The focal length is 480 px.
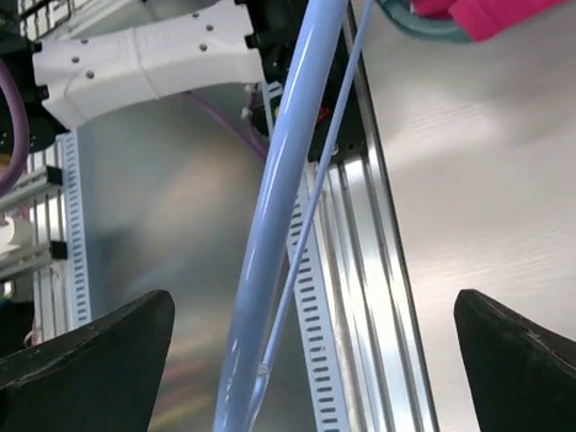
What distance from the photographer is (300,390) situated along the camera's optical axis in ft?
1.748

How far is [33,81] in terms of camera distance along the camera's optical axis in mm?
432

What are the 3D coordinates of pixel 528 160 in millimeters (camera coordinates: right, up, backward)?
(229, 53, -443)

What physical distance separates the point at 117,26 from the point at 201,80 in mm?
403

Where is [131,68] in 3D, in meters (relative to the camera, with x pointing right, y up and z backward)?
(-0.135, 0.128, -0.433)

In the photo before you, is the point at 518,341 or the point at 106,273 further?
the point at 106,273

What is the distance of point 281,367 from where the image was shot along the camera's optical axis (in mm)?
550

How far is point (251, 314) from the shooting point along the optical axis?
140mm

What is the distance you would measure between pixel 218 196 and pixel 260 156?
77 millimetres

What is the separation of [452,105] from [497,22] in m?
0.142

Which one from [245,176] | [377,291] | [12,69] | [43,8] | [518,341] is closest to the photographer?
[518,341]

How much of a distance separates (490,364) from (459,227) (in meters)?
0.372

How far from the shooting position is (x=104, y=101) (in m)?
0.451

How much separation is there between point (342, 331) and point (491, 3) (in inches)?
13.41

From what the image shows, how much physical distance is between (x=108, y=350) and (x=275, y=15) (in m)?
0.393

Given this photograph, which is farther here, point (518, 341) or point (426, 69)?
point (426, 69)

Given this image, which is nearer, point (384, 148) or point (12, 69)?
point (12, 69)

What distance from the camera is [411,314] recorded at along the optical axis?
0.480 m

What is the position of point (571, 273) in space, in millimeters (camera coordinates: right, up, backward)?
(255, -52, -411)

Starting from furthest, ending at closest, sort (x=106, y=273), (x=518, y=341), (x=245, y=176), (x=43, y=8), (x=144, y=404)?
(x=43, y=8) > (x=106, y=273) > (x=245, y=176) > (x=144, y=404) > (x=518, y=341)

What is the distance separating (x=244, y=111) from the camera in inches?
23.96

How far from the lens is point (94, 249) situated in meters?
0.736

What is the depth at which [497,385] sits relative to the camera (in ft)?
0.363
